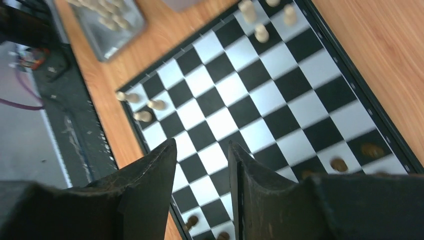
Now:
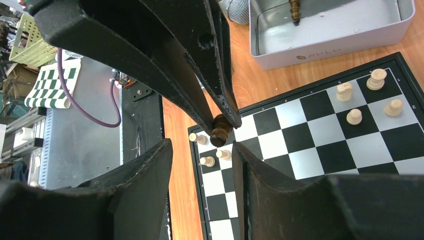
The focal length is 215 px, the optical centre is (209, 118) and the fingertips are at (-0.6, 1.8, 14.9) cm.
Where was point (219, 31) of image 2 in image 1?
out of view
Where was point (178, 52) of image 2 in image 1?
out of view
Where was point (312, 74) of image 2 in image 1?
[220, 2]
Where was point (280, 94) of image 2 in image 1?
[195, 30]
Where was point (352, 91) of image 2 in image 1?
[253, 8]
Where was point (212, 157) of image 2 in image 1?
[147, 112]
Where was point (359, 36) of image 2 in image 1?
out of view
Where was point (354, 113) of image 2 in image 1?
[260, 29]
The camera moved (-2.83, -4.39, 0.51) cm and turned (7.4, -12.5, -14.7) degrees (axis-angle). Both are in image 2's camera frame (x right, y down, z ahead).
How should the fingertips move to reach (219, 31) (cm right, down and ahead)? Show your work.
Match in image 1: out of view, so can't triangulate
Depth ≈ 13.4 cm
Right of the camera = (x − centre x) × depth / focal length = (219 − 209) × 13.4 / 215 = 0.6 cm
Down from the camera = (y − centre y) × depth / focal length = (31 − 118) × 13.4 / 215 = -5.4 cm
From the fingertips = (right, down, depth) − fingertips = (0.6, -5.4, 13.4) − (-0.6, 1.8, 14.9) = (1.2, -7.2, -1.5) cm
Between the fingers? no
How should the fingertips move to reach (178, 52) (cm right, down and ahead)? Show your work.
Match in image 1: out of view, so can't triangulate
Depth ≈ 13.9 cm
Right of the camera = (x − centre x) × depth / focal length = (178 − 209) × 13.9 / 215 = -2.0 cm
Down from the camera = (y − centre y) × depth / focal length = (52 − 118) × 13.9 / 215 = -4.3 cm
From the fingertips = (right, down, depth) − fingertips = (-2.0, -4.3, 13.9) − (-0.6, 1.8, 14.9) = (-1.4, -6.1, -1.0) cm
Between the fingers? no
